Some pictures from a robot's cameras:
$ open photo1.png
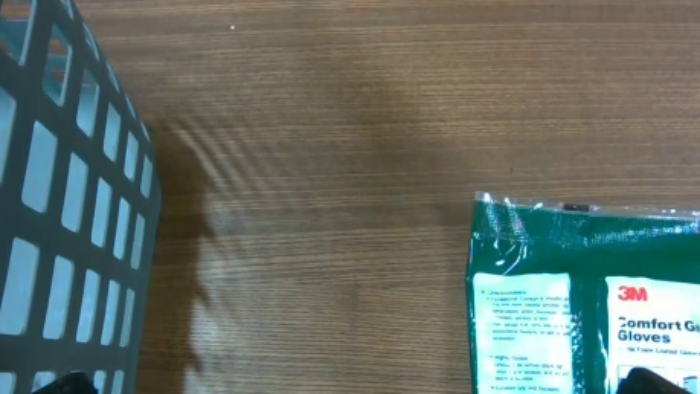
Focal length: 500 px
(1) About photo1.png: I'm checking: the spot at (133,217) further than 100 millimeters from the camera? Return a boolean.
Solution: true
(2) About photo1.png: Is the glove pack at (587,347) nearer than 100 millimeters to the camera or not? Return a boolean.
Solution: false
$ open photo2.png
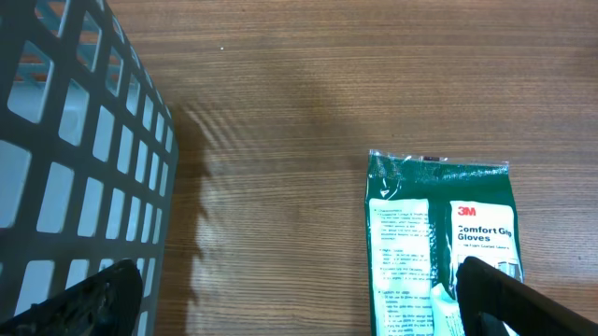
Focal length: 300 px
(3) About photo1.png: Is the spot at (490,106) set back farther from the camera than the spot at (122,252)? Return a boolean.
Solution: true
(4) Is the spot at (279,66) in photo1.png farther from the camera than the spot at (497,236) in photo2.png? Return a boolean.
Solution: true
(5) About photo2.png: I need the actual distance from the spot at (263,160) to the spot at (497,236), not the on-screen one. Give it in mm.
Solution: 221 millimeters
